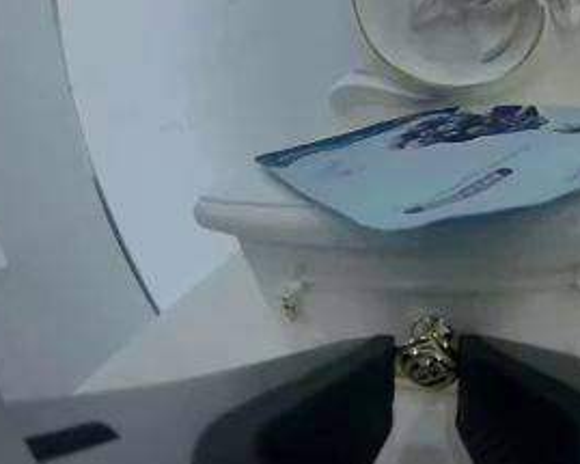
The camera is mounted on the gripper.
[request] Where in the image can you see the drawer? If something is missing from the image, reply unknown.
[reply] x=462, y=292
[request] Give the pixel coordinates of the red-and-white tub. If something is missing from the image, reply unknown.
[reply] unknown
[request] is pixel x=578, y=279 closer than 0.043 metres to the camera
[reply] Nope
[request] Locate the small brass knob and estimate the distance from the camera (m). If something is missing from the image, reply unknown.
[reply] x=423, y=352, 0.100 metres
